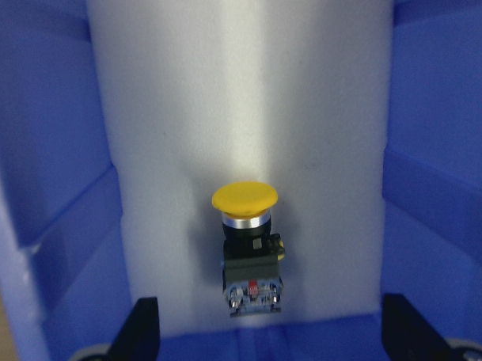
Query: left/right distance from the fingertips to the white foam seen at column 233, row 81
Result: 17 millimetres left, more or less.
Query: how far do I still have to push forward to be even with the white foam
Result: Around 71 millimetres forward.
Query: Vertical misalignment, gripper frame, to the white foam: how much and which way?
Result: A correction of 104 millimetres up.
